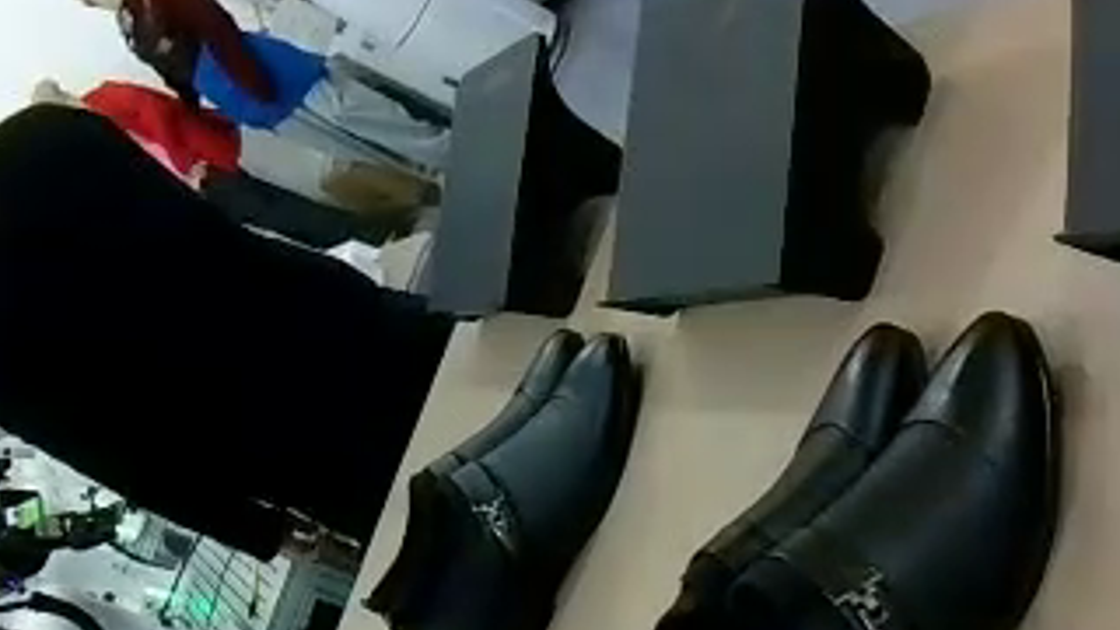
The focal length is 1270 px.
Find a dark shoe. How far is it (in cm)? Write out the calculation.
Pixel: (498, 523)
Edge pixels: (441, 461), (592, 535)
Size in pixels = sqrt((592 - 441)^2 + (535 - 461)^2) = 168 px
Physical size: about 12.1 cm
Distance from the camera = focal length * physical size / size in pixels = 1270 * 12.1 / 168 = 91.5 cm
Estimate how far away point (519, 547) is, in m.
0.874
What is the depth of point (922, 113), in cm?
70.1
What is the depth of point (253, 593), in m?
2.377
